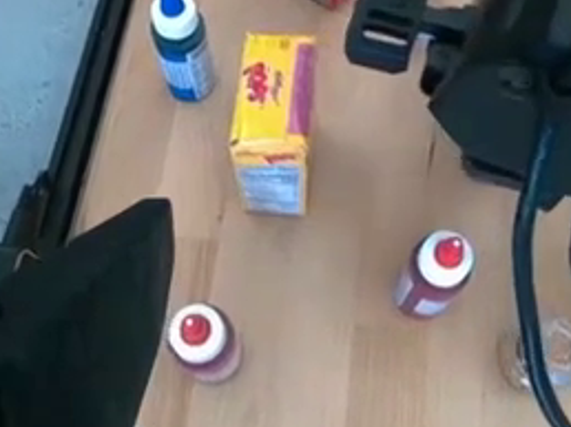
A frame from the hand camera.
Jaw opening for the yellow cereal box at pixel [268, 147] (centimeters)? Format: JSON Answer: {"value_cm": 3.9}
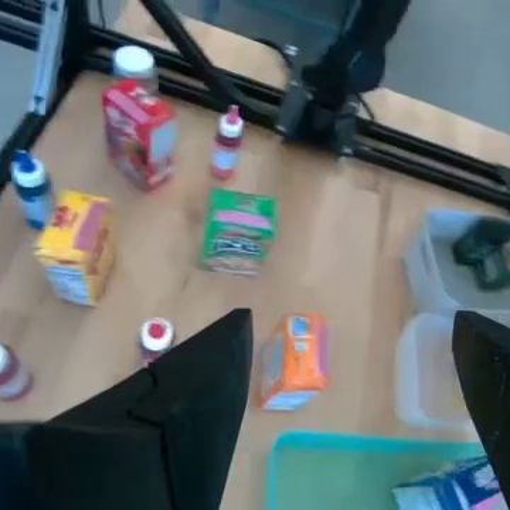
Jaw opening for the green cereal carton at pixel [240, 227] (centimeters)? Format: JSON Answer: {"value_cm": 7.2}
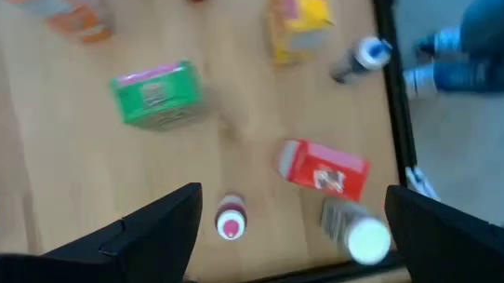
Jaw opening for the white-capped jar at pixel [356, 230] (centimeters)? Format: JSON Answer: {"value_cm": 4.7}
